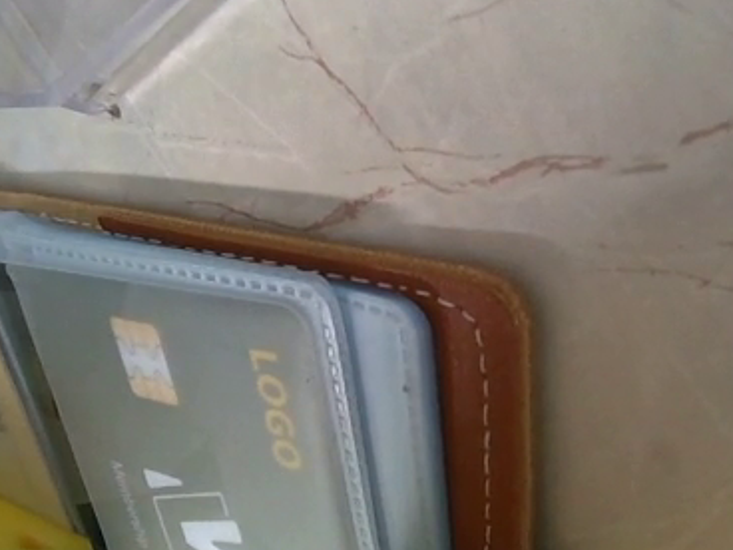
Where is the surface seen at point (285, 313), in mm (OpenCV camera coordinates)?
(-8, 4, 81)

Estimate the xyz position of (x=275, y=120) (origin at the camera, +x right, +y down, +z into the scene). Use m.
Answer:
(-0.009, -0.016, 0.084)

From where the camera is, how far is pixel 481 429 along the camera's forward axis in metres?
0.07

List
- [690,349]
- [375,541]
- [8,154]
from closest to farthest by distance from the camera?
[690,349], [375,541], [8,154]

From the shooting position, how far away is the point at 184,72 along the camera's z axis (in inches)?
3.51

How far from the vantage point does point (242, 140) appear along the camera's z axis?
0.09m

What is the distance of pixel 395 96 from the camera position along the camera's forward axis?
74mm

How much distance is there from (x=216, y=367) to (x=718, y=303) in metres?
0.05

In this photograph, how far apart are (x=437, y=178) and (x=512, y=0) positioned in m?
0.02

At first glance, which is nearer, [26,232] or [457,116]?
[457,116]

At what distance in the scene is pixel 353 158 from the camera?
8.0 centimetres

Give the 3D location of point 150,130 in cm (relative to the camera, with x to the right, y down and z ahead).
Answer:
(-2.5, -1.7, 9.6)

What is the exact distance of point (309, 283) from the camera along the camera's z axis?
78mm

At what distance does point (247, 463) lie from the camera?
94mm

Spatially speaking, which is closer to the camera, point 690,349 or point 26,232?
point 690,349

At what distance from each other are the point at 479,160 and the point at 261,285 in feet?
0.09

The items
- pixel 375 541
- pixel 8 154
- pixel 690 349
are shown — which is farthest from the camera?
pixel 8 154

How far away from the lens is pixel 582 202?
0.07 metres

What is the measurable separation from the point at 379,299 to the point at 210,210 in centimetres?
3.0

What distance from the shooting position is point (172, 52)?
89 mm

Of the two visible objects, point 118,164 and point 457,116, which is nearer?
point 457,116

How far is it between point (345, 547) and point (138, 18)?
6.3 centimetres

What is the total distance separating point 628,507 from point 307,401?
1.38 inches
